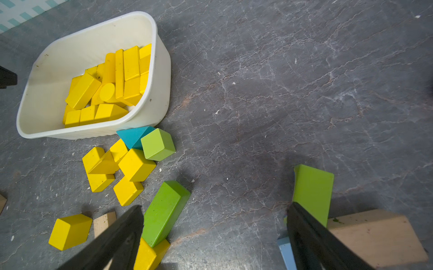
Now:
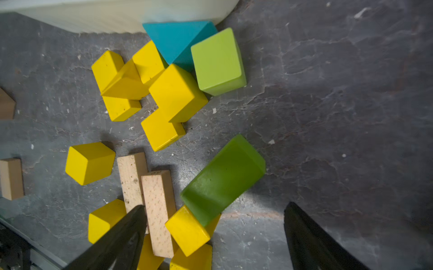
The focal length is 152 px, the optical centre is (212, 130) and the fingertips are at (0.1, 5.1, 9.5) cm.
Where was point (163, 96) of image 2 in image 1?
[126, 167]
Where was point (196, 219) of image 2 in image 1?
[146, 242]
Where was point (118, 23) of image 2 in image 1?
[102, 132]
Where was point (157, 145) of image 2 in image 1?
[123, 200]
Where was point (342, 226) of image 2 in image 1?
[238, 223]
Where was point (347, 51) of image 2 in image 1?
[216, 127]
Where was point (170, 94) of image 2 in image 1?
[130, 165]
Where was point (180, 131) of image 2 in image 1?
[139, 187]
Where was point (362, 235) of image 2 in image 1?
[248, 225]
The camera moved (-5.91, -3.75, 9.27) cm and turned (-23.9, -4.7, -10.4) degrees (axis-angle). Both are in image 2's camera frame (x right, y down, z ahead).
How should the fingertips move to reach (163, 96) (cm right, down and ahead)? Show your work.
Match in image 1: (126, 167)
Lens distortion: small
Without the rotation = (126, 167) rotated by (23.9, 4.7, 10.4) degrees = (142, 88)
Parallax in x = 142 − 163 = -21 px
Pixels from centre = 142 − 212 = -70 px
Depth = (focal length × move right − pixels from centre × move ahead) ÷ parallax = (152 × (-5.91) − (-70) × 9.27) ÷ (-21) = (-898.32 − (-648.9)) ÷ (-21) = -249.42 ÷ (-21) = 11.9 cm
Right of the camera ≈ -3.9 cm
Down from the camera ≈ -2.5 cm
From the fingertips = (right, down, depth) − fingertips = (-3.9, -2.5, 11.9) − (0.1, 5.1, 9.5) = (-4.0, -7.6, 2.4) cm
Would the fingertips close on that exact spot? no
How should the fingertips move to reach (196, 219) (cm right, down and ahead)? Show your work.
Match in image 1: (146, 242)
Lens distortion: small
Without the rotation = (146, 242) rotated by (23.9, 4.7, 10.4) degrees = (159, 153)
Parallax in y = 153 − 219 = -66 px
Pixels from centre = 153 − 130 = 23 px
Depth = (focal length × move down − pixels from centre × move ahead) ÷ parallax = (152 × (-3.75) − 23 × 9.27) ÷ (-66) = (-570 − 213.21) ÷ (-66) = -783.21 ÷ (-66) = 11.9 cm
Right of the camera ≈ -1.3 cm
Down from the camera ≈ 6.5 cm
From the fingertips = (right, down, depth) − fingertips = (-1.3, 6.5, 11.9) − (0.1, 5.1, 9.5) = (-1.4, 1.4, 2.4) cm
Would the fingertips close on that exact spot? no
